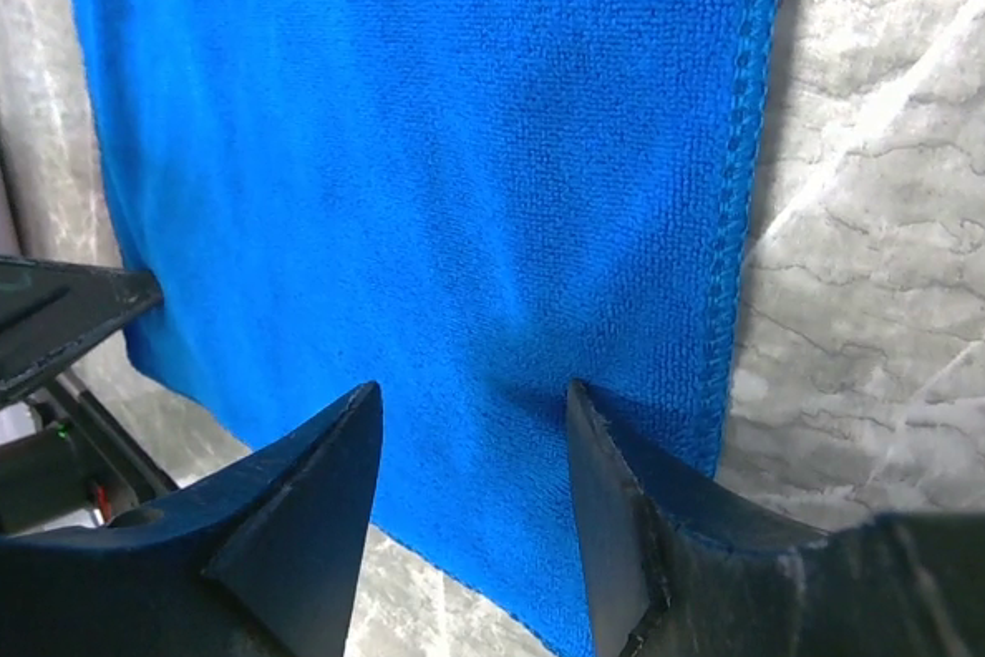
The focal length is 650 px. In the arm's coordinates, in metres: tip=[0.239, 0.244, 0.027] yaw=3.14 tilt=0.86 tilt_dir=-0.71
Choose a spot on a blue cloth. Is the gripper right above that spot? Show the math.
Blue cloth: at (440, 161)
Going straight down, the gripper lands at: (505, 384)
Error right in the image ≈ -0.020 m
Error up in the image ≈ 0.051 m
Image right, in the arm's axes = (cos(yaw), sin(yaw)) = (cos(3.14), sin(3.14)) = (-1.000, 0.002)
Image up, in the arm's axes = (-sin(yaw), cos(yaw)) = (-0.002, -1.000)
Move = error right × image right + error up × image up = -0.020 × (-1.000, 0.002) + 0.051 × (-0.002, -1.000) = (0.020, -0.051) m
New position = tip + move = (0.239, 0.244) + (0.020, -0.051) = (0.259, 0.193) m
Distance to move = √(0.020² + (-0.051)²) = 0.055 m
Lined up (within 0.02 m)? 0.055 ≥ 0.02, so no
